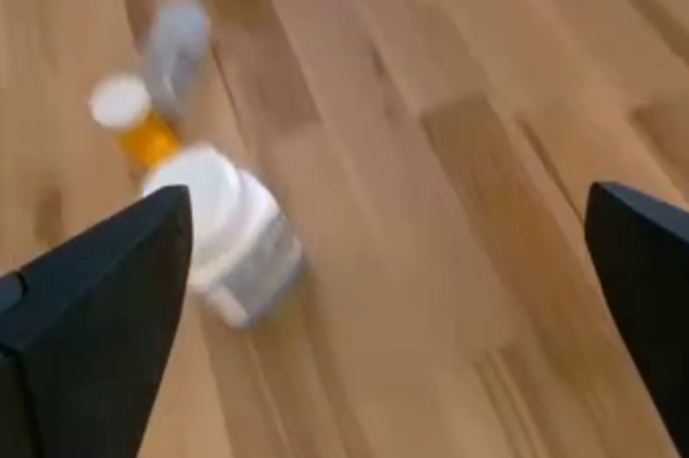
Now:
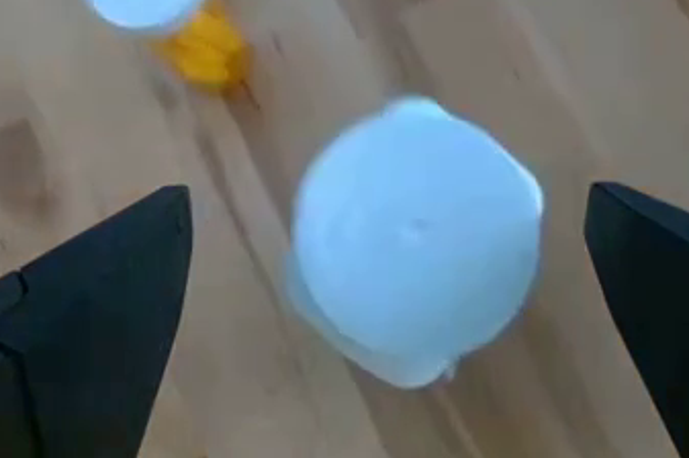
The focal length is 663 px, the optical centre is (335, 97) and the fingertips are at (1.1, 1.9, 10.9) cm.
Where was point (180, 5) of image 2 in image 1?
[135, 116]
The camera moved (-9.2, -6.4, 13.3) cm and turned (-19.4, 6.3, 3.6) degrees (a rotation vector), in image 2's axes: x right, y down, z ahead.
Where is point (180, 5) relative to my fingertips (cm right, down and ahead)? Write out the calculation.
In image 1: (135, 116)
Lens distortion: small
Without the rotation = (135, 116) rotated by (19.4, -6.3, -3.6) degrees = (34, -103)
Shift in x = 34 - 180 = -146 px
Pixels from centre = 34 - 335 = -301 px
Depth = (focal length * move right - pixels from centre * move ahead) / shift = (663 * (-9.2) - (-301) * 13.3) / (-146) = (-6099.6 - (-4003.3)) / (-146) = -2096.3 / (-146) = 14.4 cm
Right of the camera = (x - centre x) * depth / focal length = (180 - 335) * 14.4 / 663 = -3.4 cm
Down from the camera = (y - centre y) * depth / focal length = (5 - 97) * 14.4 / 663 = -2.0 cm
Offset = (right, down, depth) - fingertips = (-3.4, -2.0, 14.4) - (1.1, 1.9, 10.9) = (-4.5, -3.9, 3.5) cm
Would the fingertips close on that exact spot? no
